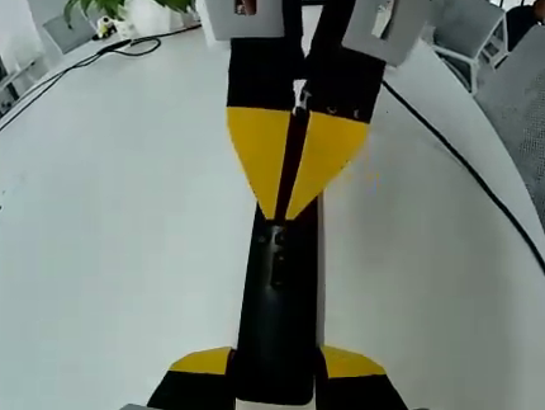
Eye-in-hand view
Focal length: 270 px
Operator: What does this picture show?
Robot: It shows a close view of black and yellow gripper fingers above a long black object on a white table, with cables to either side.
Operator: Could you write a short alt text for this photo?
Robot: Black and yellow gripper fingers meet over a long black object on a white table.
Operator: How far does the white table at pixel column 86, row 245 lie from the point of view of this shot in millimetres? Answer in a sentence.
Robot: In this image, the depth of the white table at pixel column 86, row 245 is roughly 172 mm.
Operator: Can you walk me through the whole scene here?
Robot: A white table with a curved edge fills most of the view, with black and yellow gripper fingers reaching in from the top and a long dark object lying beneath them. Two more black and yellow tips show at the bottom, and black cables run across the tabletop on both sides. Green leaves and some chairs are visible in the background.
